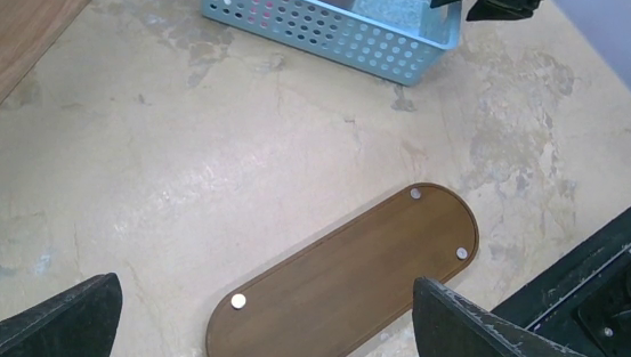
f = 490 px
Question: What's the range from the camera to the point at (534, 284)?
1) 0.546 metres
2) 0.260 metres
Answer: 1

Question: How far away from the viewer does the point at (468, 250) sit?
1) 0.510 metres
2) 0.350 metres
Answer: 1

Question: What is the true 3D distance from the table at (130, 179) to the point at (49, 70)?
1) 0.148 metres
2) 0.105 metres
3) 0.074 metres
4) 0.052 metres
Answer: 1

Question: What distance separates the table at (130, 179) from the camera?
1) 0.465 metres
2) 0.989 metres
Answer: 1

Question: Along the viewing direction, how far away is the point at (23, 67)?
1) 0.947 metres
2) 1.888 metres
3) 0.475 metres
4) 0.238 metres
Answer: 3

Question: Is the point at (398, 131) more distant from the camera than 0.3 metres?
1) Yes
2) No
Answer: 1

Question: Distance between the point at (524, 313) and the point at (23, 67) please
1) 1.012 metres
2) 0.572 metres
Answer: 2

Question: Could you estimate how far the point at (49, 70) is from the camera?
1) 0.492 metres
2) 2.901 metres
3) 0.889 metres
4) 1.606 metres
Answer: 1

